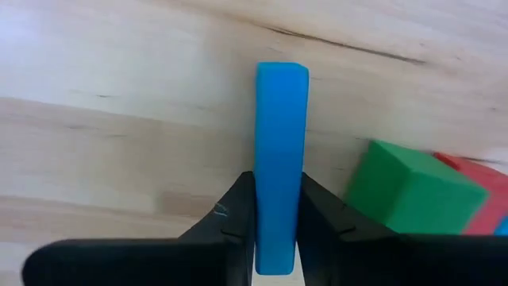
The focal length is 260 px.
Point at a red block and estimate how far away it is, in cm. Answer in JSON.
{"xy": [490, 179], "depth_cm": 9.9}
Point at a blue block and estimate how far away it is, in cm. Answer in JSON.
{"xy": [282, 76], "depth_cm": 7.2}
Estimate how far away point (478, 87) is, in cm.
9.7
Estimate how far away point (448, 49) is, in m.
0.09
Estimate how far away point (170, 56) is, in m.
0.10
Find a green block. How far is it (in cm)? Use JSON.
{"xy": [408, 191], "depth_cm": 8.1}
